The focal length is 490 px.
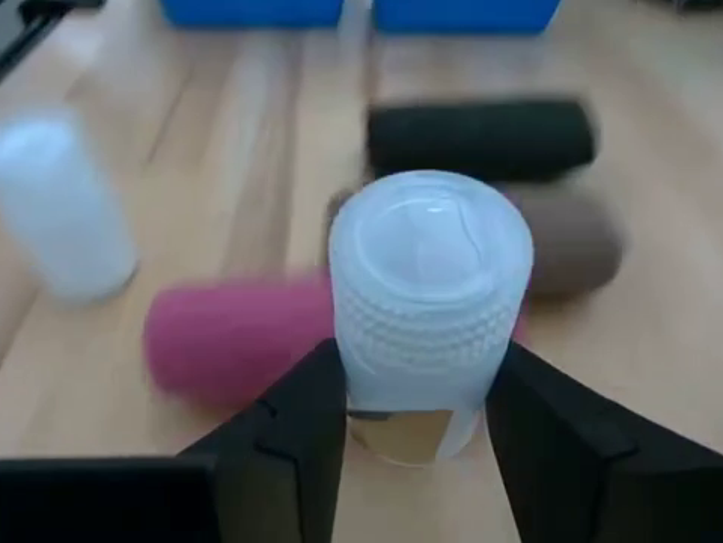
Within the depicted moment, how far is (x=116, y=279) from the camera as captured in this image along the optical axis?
0.19 meters

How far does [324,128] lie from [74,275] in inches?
6.15

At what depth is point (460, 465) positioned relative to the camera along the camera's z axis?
5.92 inches

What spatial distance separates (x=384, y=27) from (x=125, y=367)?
0.983 feet

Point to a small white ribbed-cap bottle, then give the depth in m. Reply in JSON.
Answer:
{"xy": [431, 294], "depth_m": 0.066}

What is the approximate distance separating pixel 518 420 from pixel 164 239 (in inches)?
7.04

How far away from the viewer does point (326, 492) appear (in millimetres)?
78

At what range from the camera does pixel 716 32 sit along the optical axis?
0.39 metres

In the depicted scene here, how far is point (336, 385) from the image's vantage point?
0.274ft

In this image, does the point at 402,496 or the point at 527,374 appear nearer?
the point at 527,374

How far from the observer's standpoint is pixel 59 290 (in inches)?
7.11

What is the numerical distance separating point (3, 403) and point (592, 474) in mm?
180

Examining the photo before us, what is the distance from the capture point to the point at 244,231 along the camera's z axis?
0.722ft

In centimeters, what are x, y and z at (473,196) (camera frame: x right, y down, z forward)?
(1.7, -1.2, 7.6)

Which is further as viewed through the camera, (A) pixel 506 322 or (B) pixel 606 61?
(B) pixel 606 61

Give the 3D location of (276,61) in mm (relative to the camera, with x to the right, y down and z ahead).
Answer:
(-59, -145, 337)

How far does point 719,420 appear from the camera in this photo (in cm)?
16.1

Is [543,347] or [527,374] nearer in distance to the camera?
[527,374]
